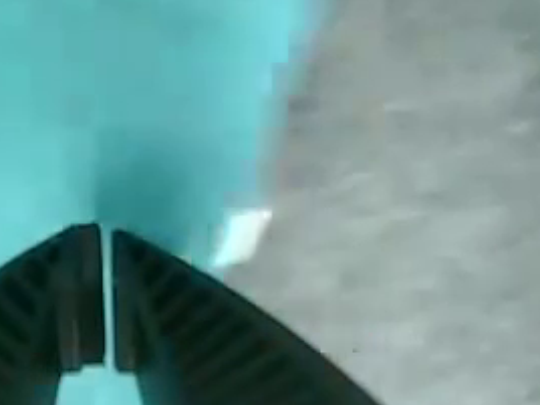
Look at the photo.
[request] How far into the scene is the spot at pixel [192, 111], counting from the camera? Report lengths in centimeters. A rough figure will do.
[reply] 14 cm
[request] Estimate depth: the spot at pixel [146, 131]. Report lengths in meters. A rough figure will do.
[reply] 0.14 m
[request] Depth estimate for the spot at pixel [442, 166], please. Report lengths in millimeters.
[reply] 158 mm
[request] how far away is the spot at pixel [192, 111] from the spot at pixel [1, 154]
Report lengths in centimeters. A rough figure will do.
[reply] 3 cm
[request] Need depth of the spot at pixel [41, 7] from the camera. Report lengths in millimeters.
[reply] 128 mm
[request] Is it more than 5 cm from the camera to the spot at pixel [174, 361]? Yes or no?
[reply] yes
